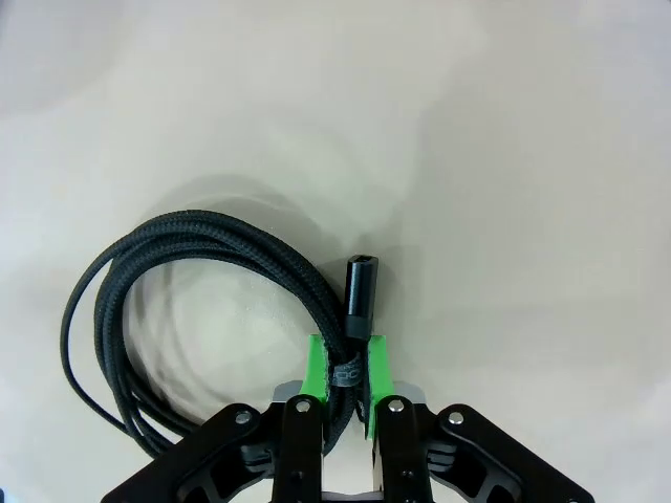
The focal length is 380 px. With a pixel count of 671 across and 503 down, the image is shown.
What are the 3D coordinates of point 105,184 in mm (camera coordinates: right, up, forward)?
(-108, 36, 152)

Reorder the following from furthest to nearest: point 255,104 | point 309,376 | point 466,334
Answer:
point 466,334
point 255,104
point 309,376

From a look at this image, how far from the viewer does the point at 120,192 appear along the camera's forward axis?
0.15 metres

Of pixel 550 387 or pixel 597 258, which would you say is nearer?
pixel 597 258

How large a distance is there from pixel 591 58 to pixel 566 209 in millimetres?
67

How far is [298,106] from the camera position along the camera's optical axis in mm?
135

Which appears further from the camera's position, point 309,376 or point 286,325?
point 286,325

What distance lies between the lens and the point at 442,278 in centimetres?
15.0

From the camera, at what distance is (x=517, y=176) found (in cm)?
13.5

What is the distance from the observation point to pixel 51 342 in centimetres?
18.6

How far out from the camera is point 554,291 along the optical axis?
14.7 centimetres

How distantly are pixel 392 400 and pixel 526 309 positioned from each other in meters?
0.09

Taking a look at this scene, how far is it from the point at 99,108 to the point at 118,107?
0.01 m

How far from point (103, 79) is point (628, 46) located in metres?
0.24

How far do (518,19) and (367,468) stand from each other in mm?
228

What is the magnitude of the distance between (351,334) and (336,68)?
0.10 metres

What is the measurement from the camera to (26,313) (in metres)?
0.18

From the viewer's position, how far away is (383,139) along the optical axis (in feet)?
0.45

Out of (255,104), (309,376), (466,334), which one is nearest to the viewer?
(309,376)

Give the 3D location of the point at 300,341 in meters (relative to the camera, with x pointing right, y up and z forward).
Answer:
(-0.016, -0.035, 0.165)

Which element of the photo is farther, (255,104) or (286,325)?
(286,325)

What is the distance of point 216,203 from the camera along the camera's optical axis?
15.0cm

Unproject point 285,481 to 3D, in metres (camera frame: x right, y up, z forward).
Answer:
(-0.011, -0.048, 0.073)
